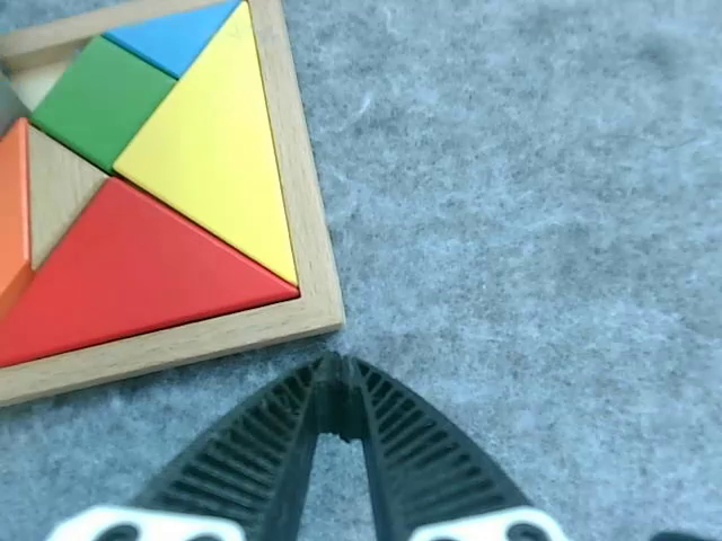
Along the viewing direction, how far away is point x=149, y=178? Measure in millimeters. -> 147 millimeters or so.
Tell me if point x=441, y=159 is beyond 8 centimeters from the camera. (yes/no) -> yes
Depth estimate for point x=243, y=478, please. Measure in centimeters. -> Estimated at 8.7 centimeters.
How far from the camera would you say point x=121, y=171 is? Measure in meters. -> Close to 0.147 meters.
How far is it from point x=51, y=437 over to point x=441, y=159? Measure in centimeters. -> Around 13.5 centimeters.
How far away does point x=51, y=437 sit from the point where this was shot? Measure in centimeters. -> Estimated at 14.0 centimeters.
